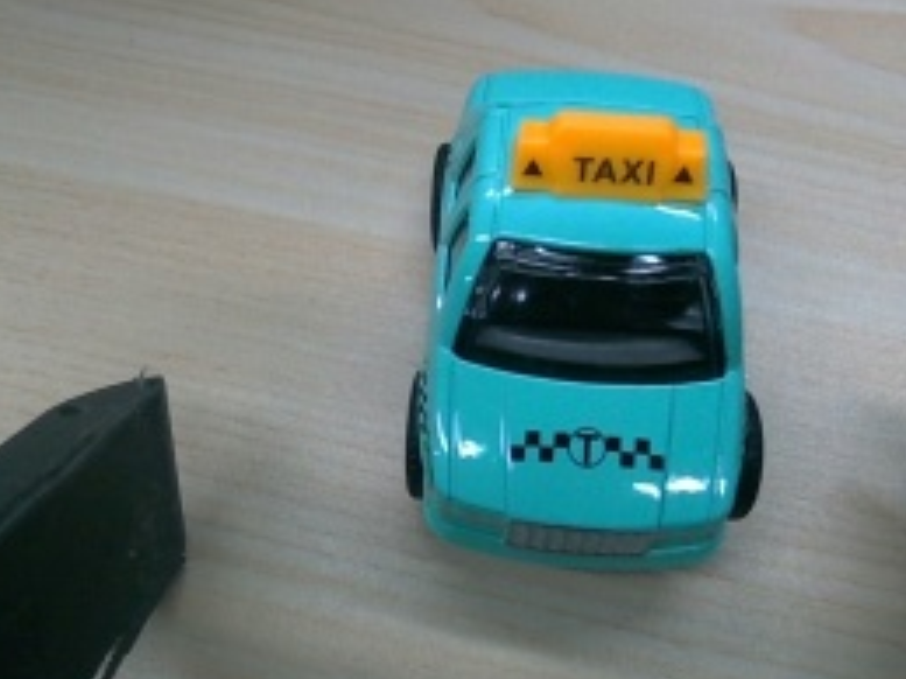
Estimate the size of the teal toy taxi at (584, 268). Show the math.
Real size ≈ 5.4 cm
Endpoints: (584, 75), (584, 565)
Apparent size = 565 − 75 = 490 px
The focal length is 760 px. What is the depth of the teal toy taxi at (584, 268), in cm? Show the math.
Depth = focal length × real size / apparent size = 760 × 5.4 / 490 = 8.4 cm
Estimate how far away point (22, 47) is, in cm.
14.1
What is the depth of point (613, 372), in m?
0.081
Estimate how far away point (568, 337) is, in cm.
8.1
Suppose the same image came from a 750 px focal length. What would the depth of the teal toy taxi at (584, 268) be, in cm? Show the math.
Depth = focal length × real size / apparent size = 750 × 5.4 / 490 = 8.3 cm
